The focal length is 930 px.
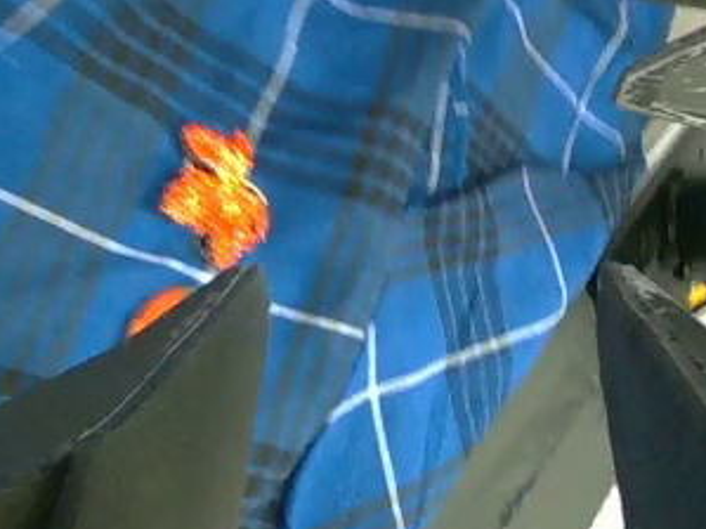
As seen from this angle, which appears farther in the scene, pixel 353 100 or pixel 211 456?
pixel 353 100

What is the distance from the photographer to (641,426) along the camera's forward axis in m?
0.115

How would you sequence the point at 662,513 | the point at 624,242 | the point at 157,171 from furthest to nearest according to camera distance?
the point at 624,242, the point at 157,171, the point at 662,513

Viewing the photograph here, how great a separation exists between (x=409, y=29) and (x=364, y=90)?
0.116 ft

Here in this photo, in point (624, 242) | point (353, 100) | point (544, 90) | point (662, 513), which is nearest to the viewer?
point (662, 513)

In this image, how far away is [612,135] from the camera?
19.32 inches

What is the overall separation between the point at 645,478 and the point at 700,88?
173 millimetres

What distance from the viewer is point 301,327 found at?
12.76 inches

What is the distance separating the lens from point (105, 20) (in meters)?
0.274

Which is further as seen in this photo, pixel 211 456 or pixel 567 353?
pixel 567 353

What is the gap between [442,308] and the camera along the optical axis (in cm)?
37.4

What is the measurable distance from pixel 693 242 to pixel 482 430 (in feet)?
0.652

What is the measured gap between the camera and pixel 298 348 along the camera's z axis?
1.059 ft

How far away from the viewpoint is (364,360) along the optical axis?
0.339 metres

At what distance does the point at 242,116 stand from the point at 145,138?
3.9cm

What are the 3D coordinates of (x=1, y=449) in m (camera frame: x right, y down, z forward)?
(-0.029, 0.015, 0.081)

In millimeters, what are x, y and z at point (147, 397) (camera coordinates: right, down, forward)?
(-20, 13, 95)

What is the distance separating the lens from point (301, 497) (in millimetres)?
328

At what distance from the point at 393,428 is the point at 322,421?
0.109 ft

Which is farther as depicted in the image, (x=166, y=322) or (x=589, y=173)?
(x=589, y=173)

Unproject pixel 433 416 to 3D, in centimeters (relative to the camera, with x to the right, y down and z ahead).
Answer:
(3.2, 5.8, 36.5)

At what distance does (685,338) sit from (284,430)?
22.3 centimetres

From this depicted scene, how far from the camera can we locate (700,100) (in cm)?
25.8
